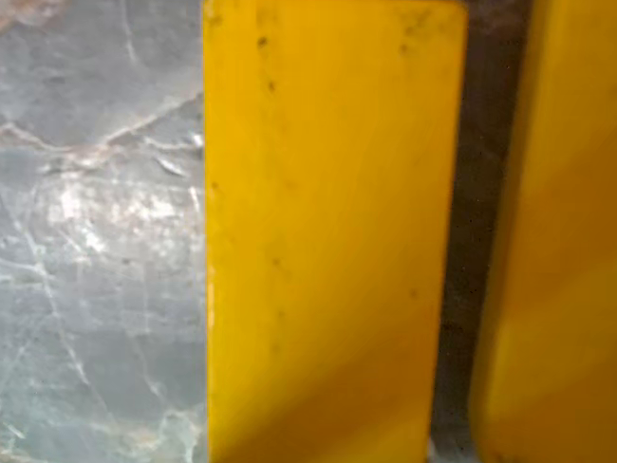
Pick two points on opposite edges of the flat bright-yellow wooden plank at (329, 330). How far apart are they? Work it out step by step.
Physical span ≈ 2.9 cm
Endpoints: (207, 324), (438, 336)
Apparent span = sqrt((438 - 207)^2 + (336 - 324)^2) = 231 px
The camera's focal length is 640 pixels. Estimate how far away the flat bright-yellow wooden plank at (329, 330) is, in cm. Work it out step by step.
Distance = focal length * physical span / apparent span = 640 * 2.9 / 231 = 8.0 cm
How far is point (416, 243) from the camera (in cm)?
7.9
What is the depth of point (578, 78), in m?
0.08
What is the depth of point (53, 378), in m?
0.12
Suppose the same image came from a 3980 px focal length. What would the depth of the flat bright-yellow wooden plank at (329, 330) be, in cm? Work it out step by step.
Distance = focal length * physical span / apparent span = 3980 * 2.9 / 231 = 50.0 cm
